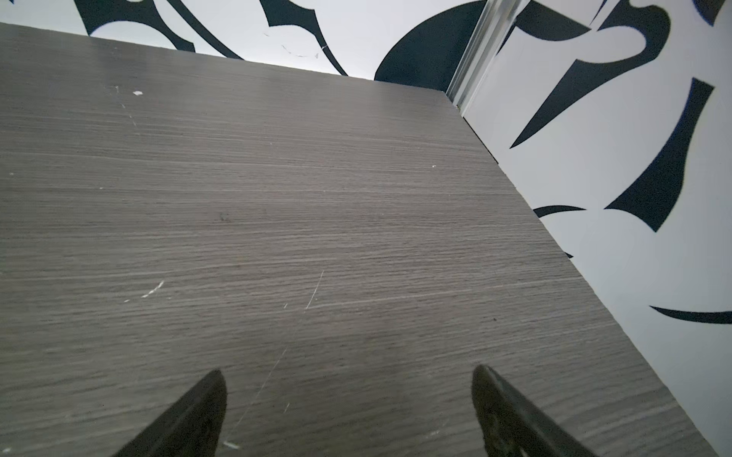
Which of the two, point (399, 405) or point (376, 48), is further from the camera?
point (376, 48)

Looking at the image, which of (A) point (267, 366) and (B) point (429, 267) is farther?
(B) point (429, 267)

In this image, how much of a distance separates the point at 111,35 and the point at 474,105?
53.0 centimetres

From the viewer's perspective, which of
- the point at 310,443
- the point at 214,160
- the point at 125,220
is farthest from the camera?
the point at 214,160

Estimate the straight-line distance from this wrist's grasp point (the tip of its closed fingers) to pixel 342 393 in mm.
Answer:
53

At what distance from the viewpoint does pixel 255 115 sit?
28.2 centimetres

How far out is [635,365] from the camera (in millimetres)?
192

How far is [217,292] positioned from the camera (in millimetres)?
155

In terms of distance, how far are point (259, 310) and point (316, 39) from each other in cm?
37.5

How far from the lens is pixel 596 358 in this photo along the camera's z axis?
7.41 inches

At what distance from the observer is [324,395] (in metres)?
0.135

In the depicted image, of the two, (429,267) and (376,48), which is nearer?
(429,267)

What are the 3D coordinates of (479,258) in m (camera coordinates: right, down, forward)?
(0.109, 0.024, 0.223)

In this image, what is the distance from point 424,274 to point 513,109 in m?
0.318

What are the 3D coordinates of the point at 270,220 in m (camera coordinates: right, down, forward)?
(-0.064, -0.006, 0.195)

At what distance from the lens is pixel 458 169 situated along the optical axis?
0.307 metres

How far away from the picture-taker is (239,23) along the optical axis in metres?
0.343

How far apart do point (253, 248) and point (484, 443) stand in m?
0.156

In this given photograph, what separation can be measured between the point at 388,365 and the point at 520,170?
34.2 centimetres

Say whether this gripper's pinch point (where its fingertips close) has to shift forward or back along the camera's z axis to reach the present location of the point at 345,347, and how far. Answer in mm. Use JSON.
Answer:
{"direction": "forward", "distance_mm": 57}

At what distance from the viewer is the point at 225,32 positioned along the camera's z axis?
13.66 inches

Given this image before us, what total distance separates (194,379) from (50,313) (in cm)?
8.3

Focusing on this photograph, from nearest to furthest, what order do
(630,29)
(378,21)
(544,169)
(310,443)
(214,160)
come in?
1. (310,443)
2. (214,160)
3. (630,29)
4. (544,169)
5. (378,21)

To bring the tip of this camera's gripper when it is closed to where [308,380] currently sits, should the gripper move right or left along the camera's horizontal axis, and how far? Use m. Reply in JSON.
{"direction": "left", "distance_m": 0.023}

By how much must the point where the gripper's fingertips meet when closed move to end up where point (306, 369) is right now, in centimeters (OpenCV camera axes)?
(-2.5, 2.2, 4.5)

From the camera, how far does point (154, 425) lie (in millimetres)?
68

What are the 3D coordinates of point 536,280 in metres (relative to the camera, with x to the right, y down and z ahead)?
(0.159, 0.042, 0.224)
